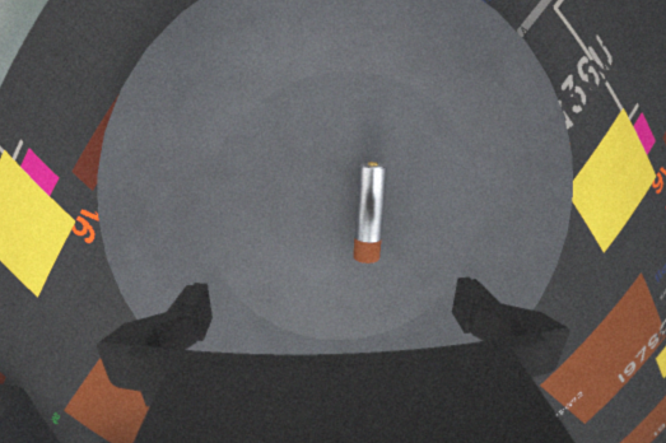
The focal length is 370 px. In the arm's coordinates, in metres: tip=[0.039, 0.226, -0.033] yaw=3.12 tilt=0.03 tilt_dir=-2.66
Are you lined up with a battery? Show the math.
Battery: pixel (369, 211)
Spot straight below the gripper: (325, 248)
Error right in the picture ≈ 0.021 m
Error up in the picture ≈ 0.024 m
Picture right, in the arm's axes = (cos(yaw), sin(yaw)) = (cos(3.12), sin(3.12)) = (-1.000, 0.022)
Picture up, in the arm's axes = (-sin(yaw), cos(yaw)) = (-0.022, -1.000)
Move = error right × picture right + error up × picture up = 0.021 × (-1.000, 0.022) + 0.024 × (-0.022, -1.000) = (-0.022, -0.024) m
Target = tip + move = (0.039, 0.226) + (-0.022, -0.024) = (0.017, 0.202) m
Distance to move = √((-0.022)² + (-0.024)²) = 0.033 m
Lined up (within 0.02 m)? 0.033 ≥ 0.02, so no
